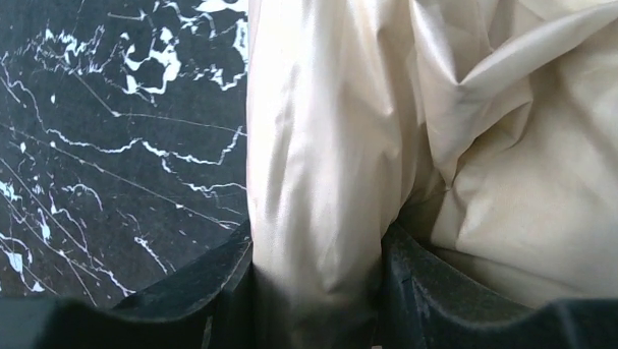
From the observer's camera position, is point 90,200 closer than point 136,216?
No

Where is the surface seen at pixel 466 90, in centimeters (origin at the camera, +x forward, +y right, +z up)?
(9.5, 3.5, 1.9)

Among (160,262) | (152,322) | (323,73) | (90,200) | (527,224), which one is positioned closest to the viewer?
(152,322)

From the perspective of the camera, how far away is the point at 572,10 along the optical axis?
0.354 feet

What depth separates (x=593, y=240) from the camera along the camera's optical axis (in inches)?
4.25

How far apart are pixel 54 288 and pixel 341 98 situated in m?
0.266

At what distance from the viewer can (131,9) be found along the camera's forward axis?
0.710 feet

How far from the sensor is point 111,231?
0.793 ft

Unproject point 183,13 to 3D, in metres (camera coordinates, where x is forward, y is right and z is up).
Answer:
(0.197, -0.055, 0.071)

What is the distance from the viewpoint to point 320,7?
0.293 feet

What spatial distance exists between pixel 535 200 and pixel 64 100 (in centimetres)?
24.9

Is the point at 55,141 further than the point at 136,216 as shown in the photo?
Yes

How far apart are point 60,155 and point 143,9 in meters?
0.108

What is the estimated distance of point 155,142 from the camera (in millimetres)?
215

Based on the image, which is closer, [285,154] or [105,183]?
[285,154]

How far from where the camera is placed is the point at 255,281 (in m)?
0.101

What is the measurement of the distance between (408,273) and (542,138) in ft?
0.186

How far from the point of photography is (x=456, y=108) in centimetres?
9.8

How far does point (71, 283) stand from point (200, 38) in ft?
0.570

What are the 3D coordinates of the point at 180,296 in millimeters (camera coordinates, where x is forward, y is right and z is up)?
(79, -23, -22)

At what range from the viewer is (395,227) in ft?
0.400

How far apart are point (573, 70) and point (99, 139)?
0.223 meters

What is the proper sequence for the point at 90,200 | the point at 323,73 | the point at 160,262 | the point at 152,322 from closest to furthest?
the point at 152,322 < the point at 323,73 < the point at 160,262 < the point at 90,200
